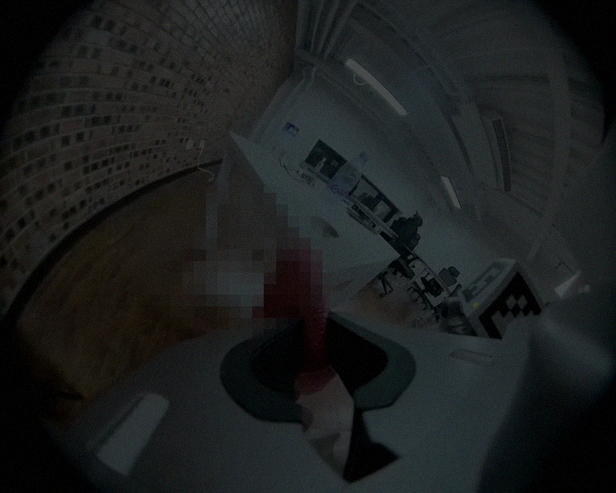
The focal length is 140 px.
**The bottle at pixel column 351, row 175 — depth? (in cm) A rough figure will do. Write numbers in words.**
forty-two centimetres

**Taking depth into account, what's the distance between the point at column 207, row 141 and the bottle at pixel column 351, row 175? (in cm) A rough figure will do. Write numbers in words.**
one hundred ninety-four centimetres

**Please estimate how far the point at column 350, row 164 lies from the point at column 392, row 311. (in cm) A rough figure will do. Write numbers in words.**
two hundred thirty-five centimetres

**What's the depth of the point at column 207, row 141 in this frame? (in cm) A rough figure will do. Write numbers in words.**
one hundred thirty-four centimetres

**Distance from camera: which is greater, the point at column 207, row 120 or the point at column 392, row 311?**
the point at column 392, row 311

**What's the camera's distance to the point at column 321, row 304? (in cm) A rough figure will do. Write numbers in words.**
ten centimetres

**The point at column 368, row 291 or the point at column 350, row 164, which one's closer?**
the point at column 350, row 164

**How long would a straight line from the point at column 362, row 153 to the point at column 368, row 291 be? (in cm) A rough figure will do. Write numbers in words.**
two hundred four centimetres

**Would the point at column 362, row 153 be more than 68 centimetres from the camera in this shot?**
nope

